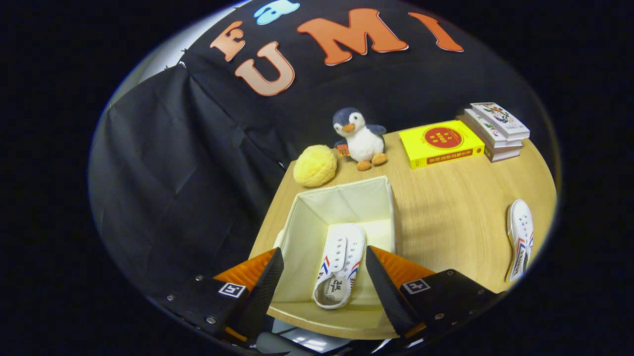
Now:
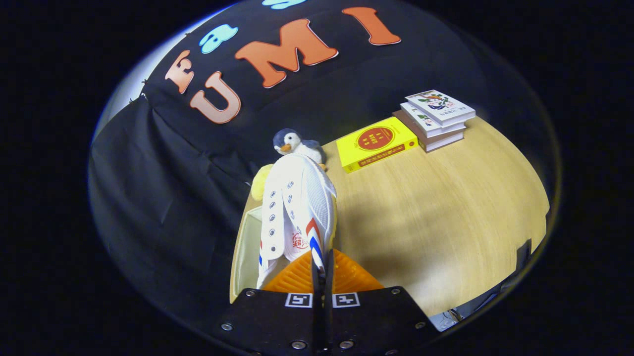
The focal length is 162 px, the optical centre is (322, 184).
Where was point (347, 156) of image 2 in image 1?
[415, 151]
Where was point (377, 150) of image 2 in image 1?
[447, 150]
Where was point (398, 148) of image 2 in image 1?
[467, 152]
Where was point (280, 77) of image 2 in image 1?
[345, 57]
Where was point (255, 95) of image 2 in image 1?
[311, 72]
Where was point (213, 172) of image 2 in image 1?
[246, 147]
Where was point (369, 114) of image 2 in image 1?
[428, 113]
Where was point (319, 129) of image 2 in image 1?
[372, 118]
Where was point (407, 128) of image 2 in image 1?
[475, 134]
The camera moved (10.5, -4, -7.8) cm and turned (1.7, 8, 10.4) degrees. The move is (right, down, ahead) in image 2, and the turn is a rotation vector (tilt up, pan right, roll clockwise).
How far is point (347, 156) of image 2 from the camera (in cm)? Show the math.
In image 1: (415, 151)
Lens distortion: too large to triangulate
Depth ≈ 53.1 cm
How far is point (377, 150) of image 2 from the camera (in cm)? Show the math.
In image 1: (447, 150)
Lens distortion: too large to triangulate
Depth ≈ 48.1 cm
